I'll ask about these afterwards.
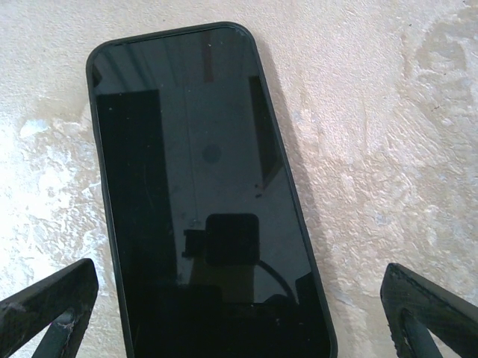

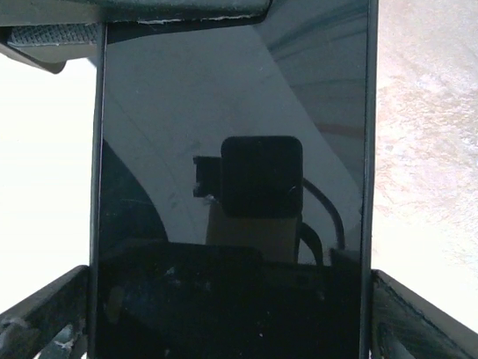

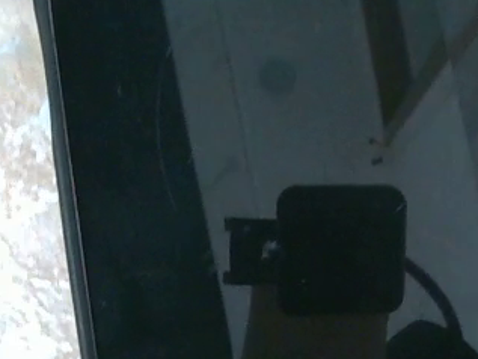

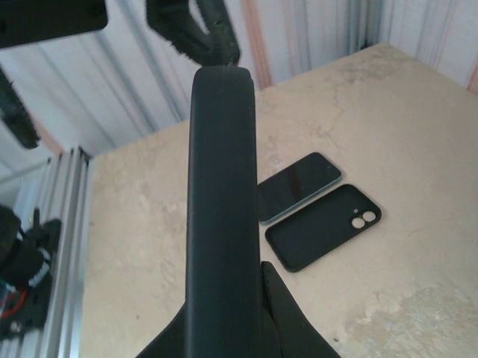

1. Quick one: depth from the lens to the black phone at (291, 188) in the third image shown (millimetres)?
The black phone at (291, 188) in the third image shown sits about 97 millimeters away.
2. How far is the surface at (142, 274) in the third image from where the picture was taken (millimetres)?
About 100 millimeters from the camera.
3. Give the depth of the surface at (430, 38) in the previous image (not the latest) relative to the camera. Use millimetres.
98 millimeters or so.
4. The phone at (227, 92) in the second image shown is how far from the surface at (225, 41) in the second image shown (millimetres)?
That's roughly 13 millimeters.
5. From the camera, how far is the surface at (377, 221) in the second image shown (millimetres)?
It's roughly 204 millimeters from the lens.
